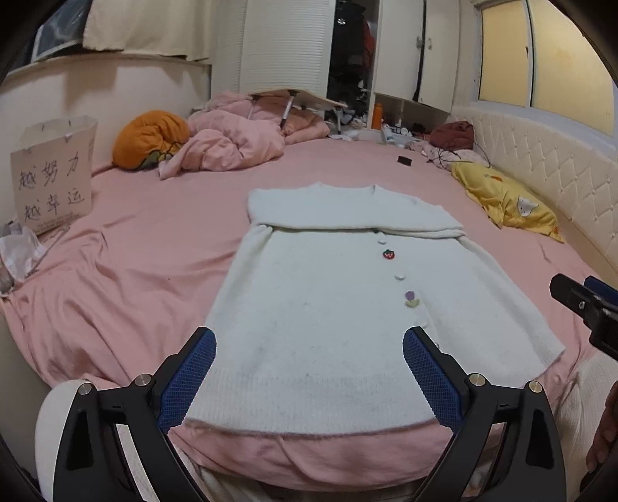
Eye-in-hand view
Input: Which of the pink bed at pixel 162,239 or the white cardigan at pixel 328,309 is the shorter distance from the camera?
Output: The white cardigan.
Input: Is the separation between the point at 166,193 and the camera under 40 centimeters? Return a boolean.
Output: False
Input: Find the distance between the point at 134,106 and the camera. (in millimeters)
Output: ~803 millimeters.
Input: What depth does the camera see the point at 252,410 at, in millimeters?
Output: ~170 millimeters.
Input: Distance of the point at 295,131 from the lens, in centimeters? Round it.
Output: ~117 centimeters.
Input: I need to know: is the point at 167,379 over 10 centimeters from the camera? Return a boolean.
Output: False
